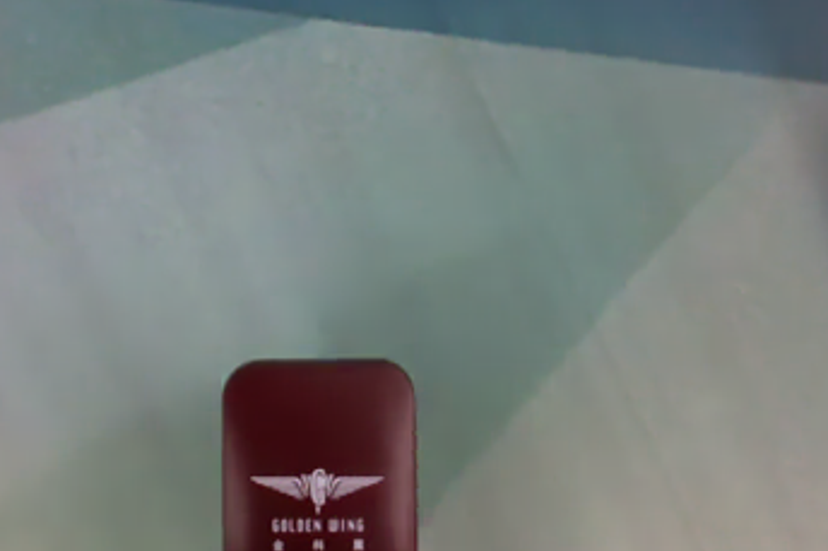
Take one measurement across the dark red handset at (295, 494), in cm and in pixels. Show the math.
Actual size ≈ 3.1 cm
Endpoints: (225, 494), (415, 494)
Apparent size = 415 - 225 = 190 px
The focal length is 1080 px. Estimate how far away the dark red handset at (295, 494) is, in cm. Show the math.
Distance from the camera = focal length * actual size / apparent size = 1080 * 3.1 / 190 = 17.6 cm
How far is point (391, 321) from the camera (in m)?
0.330
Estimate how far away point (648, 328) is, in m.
0.332
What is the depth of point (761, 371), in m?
0.334
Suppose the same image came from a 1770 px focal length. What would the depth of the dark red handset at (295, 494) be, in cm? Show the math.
Distance from the camera = focal length * actual size / apparent size = 1770 * 3.1 / 190 = 28.9 cm
